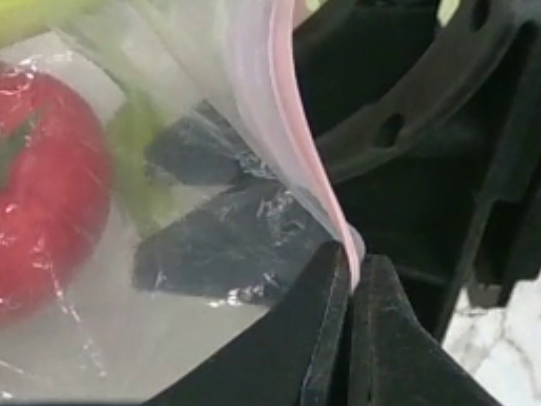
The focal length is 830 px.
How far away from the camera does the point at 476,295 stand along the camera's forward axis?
0.692ft

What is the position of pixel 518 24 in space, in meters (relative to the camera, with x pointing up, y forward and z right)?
(0.034, 0.151, 0.047)

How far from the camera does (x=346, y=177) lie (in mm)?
190

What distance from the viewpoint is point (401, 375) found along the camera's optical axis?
0.088m

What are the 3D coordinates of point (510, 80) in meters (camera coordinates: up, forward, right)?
(0.025, 0.164, 0.049)

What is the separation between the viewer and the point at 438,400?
0.081 meters

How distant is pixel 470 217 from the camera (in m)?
0.188

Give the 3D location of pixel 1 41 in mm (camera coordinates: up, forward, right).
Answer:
(41, 219, -68)

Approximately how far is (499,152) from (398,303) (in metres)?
0.073

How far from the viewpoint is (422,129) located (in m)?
0.172

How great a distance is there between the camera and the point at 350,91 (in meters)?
0.233

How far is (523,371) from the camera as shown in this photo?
42.3 centimetres

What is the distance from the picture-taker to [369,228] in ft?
0.654
